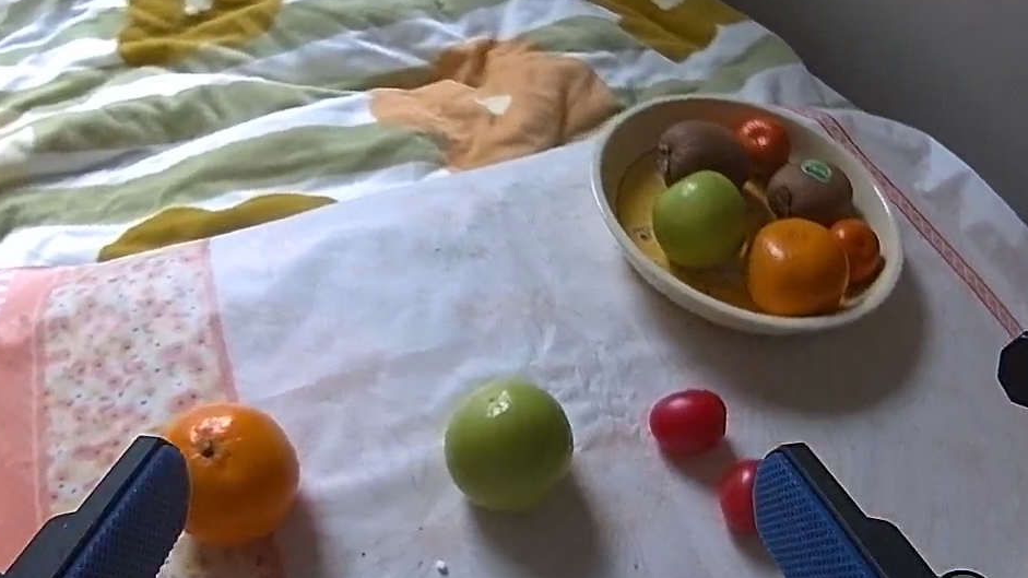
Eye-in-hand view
In three-dimensional space, how far apart are the cream bowl at (x=890, y=228) and the green apple at (x=508, y=444), in m?
0.276 m
How much distance separates the camera from the cream bowl at (x=890, y=228), in m?
0.354 m
check: width of the green apple at (x=508, y=444) < 0.08 m?
yes
Camera distance of the green apple at (x=508, y=444), in m?
0.250 m
